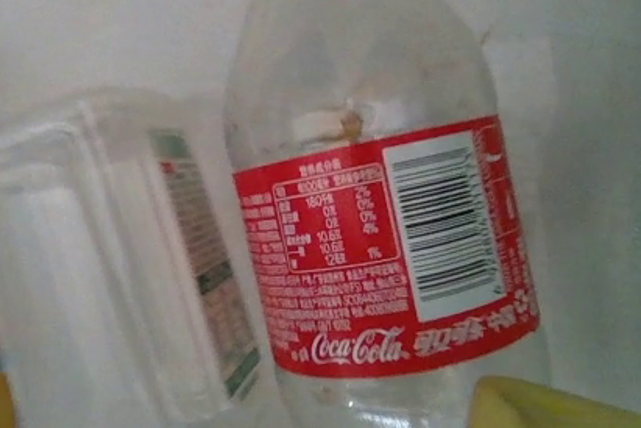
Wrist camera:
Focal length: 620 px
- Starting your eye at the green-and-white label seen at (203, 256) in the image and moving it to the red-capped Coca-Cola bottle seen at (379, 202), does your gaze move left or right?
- Right.
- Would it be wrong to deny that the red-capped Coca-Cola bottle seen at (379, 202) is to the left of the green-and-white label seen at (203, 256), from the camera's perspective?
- No.
